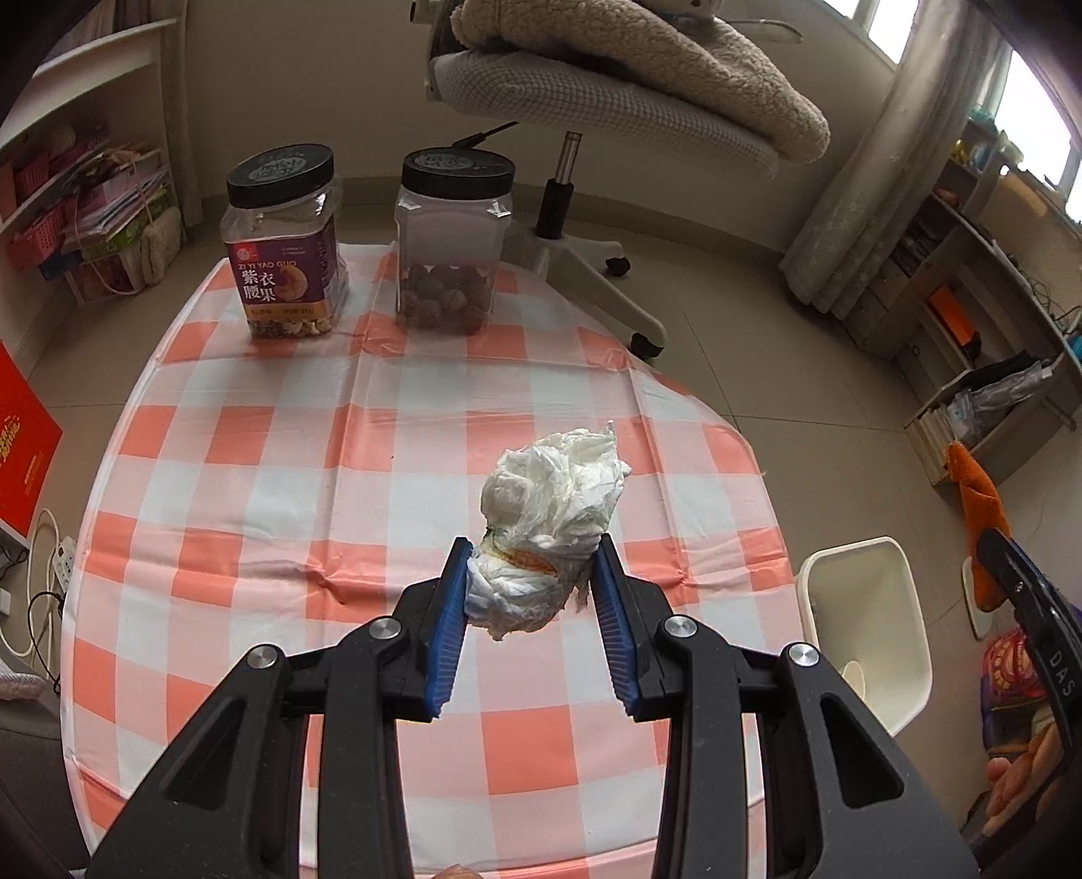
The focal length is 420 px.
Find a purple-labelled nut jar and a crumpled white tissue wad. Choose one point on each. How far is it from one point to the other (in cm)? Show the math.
Purple-labelled nut jar: at (288, 244), depth ≈ 25.6 cm
Crumpled white tissue wad: at (552, 501), depth ≈ 10.2 cm
Offset in the image plane ≈ 26.0 cm
Depth offset = 25.6 - 10.2 = 15.4 cm
Distance = √(offset in the image plane² + depth offset²) = √(26.0² + 15.4²) = 30.2 cm
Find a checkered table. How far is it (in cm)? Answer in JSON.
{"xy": [271, 474], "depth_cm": 26.6}
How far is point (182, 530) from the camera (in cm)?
22.4
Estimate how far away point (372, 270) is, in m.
0.410
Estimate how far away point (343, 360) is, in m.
0.335
